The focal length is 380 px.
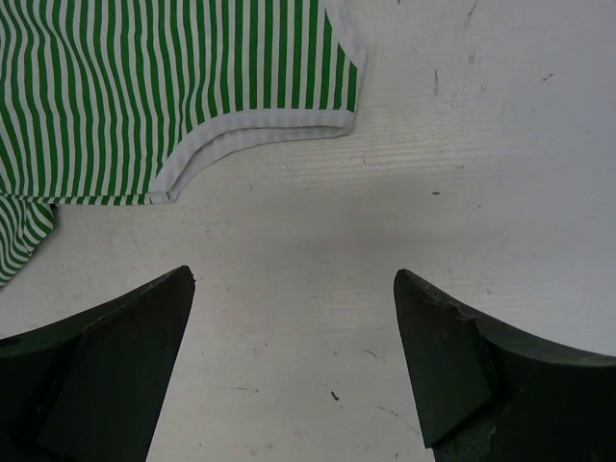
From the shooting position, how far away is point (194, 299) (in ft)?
0.97

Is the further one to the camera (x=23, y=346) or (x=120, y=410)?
(x=120, y=410)

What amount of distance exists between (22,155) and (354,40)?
0.27 m

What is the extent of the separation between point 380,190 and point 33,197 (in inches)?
10.64

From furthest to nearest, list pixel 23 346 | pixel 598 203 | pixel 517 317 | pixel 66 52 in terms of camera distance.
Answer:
pixel 66 52 → pixel 517 317 → pixel 598 203 → pixel 23 346

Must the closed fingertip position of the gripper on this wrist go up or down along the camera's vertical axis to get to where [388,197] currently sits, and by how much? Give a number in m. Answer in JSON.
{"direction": "up", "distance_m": 0.043}

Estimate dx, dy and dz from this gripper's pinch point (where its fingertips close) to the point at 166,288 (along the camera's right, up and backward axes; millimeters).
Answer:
(-40, 0, 27)

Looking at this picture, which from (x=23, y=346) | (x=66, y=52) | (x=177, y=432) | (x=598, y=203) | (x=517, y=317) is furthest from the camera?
(x=177, y=432)

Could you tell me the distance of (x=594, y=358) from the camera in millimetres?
68

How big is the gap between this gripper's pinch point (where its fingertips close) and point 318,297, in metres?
0.13

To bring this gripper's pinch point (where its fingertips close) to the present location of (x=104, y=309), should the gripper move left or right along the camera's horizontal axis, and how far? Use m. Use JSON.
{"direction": "left", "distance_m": 0.048}

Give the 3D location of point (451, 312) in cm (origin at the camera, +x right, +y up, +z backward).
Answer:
(3.7, -2.0, -9.7)

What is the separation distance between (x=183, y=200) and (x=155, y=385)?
191 millimetres

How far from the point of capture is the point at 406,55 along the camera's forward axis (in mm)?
237

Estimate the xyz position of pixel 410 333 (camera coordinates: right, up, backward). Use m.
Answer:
(0.035, -0.033, -0.128)

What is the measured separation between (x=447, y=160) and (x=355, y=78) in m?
0.08

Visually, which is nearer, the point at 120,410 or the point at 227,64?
the point at 120,410

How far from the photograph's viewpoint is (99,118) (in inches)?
11.32

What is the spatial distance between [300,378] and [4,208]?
0.931ft

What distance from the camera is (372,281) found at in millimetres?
264

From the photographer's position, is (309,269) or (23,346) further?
(309,269)

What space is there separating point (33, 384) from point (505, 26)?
27.4 centimetres

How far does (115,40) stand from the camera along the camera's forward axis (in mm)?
270

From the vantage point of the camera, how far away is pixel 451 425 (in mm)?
91

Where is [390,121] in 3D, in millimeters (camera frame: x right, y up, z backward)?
(53, 75, -245)

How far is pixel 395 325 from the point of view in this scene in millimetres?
265

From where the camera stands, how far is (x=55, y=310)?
0.33m
